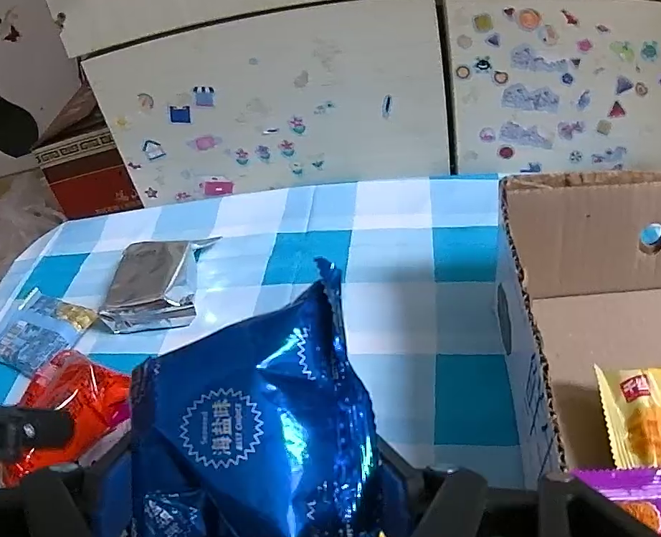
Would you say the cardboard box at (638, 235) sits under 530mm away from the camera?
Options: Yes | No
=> Yes
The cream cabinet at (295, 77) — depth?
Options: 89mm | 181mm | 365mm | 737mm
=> 365mm
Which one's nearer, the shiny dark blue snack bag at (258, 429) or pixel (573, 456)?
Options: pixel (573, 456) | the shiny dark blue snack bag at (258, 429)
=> the shiny dark blue snack bag at (258, 429)
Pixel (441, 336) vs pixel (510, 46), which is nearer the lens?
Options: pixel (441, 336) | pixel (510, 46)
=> pixel (441, 336)
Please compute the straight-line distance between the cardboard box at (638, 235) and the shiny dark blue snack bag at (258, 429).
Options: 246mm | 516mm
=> 246mm
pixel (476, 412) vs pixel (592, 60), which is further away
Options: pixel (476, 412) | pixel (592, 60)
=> pixel (592, 60)
